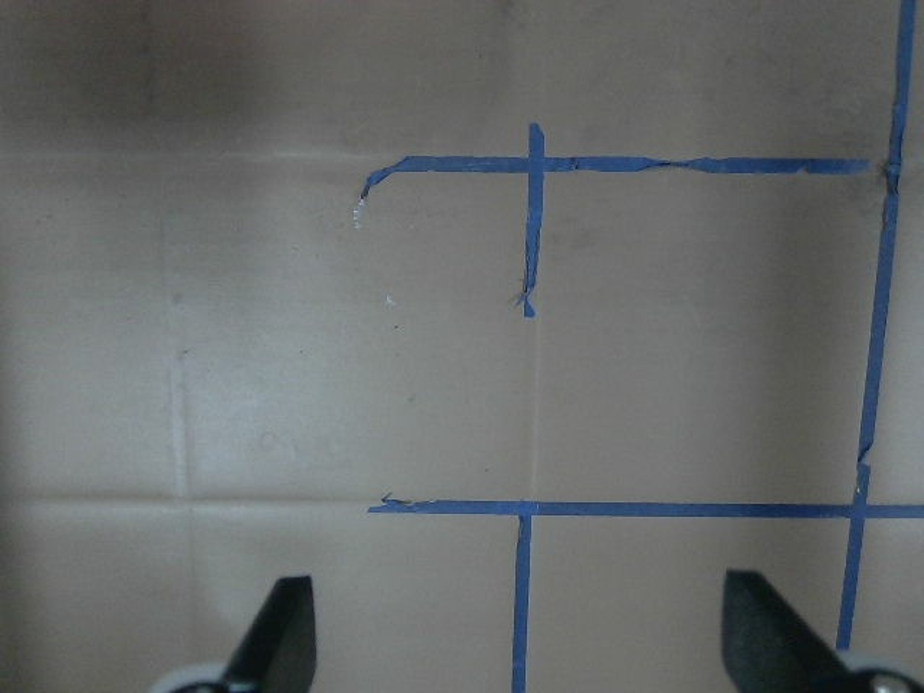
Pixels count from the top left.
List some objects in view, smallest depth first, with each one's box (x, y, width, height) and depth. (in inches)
- blue tape strip: [518, 124, 28, 194], 17.4 in
- blue tape strip: [361, 156, 508, 42], 17.5 in
- blue tape strip: [866, 504, 58, 16], 18.9 in
- blue tape strip: [511, 514, 20, 179], 19.2 in

